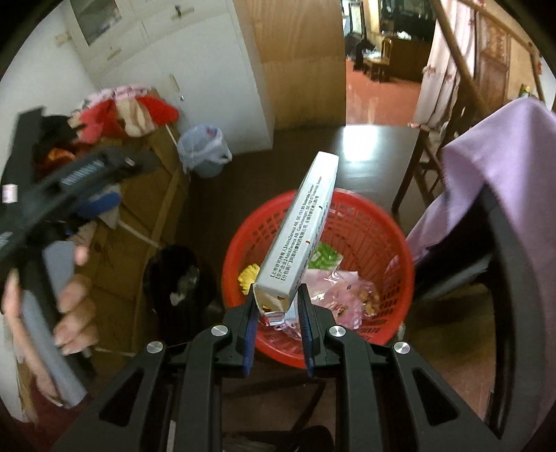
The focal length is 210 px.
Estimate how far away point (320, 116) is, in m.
1.31
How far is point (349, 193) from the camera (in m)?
0.26
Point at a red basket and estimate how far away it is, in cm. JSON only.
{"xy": [360, 229], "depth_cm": 27.7}
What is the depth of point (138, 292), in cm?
67.9
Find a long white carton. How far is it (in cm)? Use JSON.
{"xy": [282, 269], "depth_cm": 10.2}
